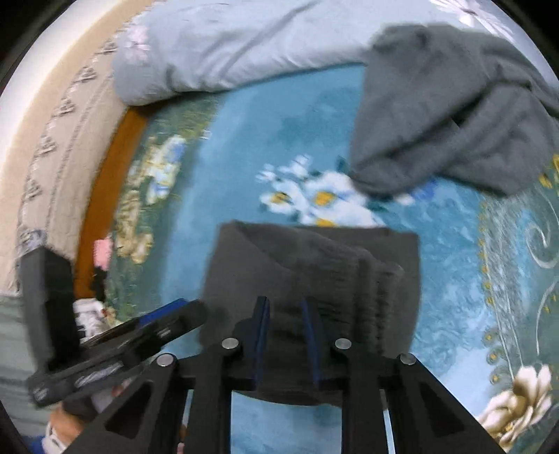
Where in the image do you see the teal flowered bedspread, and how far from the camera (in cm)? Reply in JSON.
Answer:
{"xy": [244, 139], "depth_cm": 34.7}

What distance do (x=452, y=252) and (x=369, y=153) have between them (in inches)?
5.35

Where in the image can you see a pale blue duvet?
[227, 45]

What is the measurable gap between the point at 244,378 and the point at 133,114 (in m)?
1.014

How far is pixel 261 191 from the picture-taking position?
1.009 feet

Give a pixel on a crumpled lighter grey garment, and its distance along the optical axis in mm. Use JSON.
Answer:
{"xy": [447, 115], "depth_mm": 140}

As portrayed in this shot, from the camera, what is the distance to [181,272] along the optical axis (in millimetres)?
371

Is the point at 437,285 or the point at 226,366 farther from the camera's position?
the point at 437,285

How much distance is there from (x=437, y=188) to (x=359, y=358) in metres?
0.210

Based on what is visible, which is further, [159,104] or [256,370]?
[159,104]

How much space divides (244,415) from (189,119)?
0.680 metres

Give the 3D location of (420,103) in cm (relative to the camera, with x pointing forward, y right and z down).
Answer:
(15.8, 14.7, -15.3)

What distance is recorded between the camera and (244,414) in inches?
9.98

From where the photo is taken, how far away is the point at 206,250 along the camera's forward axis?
1.126 ft

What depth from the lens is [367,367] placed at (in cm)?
6.3

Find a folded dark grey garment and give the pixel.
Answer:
(314, 265)

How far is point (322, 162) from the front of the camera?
26.5cm

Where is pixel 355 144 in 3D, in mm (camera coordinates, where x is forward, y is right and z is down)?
(222, 83, -118)

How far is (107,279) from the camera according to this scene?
611mm

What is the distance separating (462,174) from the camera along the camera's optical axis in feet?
0.521

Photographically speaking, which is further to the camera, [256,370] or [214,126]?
[214,126]
